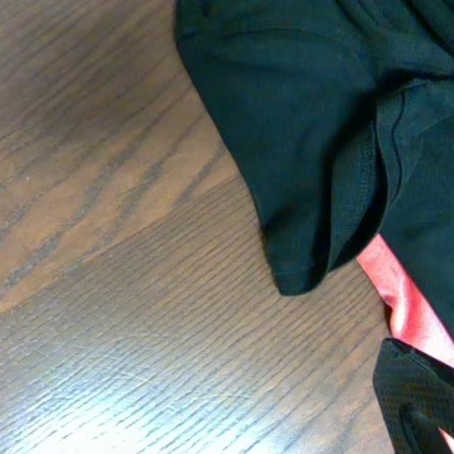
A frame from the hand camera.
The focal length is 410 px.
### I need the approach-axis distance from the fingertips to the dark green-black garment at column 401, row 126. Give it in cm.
Around 16.9 cm forward.

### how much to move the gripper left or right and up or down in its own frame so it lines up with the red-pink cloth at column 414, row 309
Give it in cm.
Move the gripper 14.9 cm right and 8.0 cm down.

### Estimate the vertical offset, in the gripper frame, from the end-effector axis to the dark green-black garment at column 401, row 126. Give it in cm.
Shift 2.5 cm up.

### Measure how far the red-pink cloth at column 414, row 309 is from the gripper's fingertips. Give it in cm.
Distance is 21.7 cm.

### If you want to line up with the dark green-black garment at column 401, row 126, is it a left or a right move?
It's right for the dark green-black garment at column 401, row 126.

